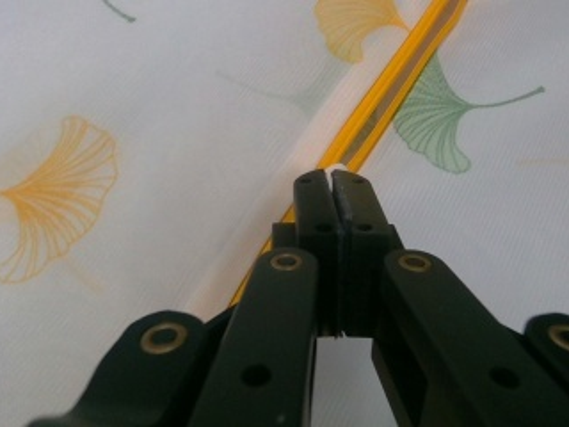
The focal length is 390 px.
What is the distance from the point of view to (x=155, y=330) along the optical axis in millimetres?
64

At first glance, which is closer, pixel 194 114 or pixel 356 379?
pixel 356 379

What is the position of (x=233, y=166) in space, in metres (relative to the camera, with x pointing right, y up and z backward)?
(-0.018, 0.017, -0.138)

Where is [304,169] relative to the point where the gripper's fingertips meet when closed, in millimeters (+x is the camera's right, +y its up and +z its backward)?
(-8, 18, -27)

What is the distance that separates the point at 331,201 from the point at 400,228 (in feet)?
0.155

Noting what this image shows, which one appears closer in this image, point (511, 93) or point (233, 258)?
point (233, 258)

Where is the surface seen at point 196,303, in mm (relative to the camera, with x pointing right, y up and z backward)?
(-27, -28, -122)

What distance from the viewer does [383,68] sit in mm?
152

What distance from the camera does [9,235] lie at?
127 mm

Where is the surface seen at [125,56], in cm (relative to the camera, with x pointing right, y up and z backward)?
(-6.0, 5.9, -14.7)

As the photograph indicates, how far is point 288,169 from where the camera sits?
138 mm

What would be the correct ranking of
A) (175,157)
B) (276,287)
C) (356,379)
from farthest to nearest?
(175,157) > (356,379) > (276,287)

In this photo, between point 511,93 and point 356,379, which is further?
point 511,93

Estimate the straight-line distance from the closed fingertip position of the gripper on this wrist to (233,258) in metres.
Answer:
0.038

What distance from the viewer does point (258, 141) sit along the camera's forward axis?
5.54 inches

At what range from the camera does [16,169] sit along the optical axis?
134 mm

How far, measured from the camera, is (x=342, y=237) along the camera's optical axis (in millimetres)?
82

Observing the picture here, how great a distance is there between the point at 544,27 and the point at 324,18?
0.096 meters

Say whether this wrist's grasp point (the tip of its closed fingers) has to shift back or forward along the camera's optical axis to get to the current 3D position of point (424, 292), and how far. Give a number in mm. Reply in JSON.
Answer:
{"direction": "back", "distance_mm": 45}

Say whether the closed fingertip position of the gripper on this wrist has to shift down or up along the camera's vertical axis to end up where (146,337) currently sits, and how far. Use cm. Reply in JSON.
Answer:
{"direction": "down", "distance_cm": 1.8}

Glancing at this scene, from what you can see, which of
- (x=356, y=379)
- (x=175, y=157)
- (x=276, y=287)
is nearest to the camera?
(x=276, y=287)

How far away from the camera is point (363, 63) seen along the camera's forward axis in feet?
0.499

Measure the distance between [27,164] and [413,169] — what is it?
135 mm

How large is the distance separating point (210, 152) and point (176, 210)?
0.024 metres

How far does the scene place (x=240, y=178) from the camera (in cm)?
13.6

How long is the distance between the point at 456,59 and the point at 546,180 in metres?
0.060

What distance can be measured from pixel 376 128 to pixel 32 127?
12.3 centimetres
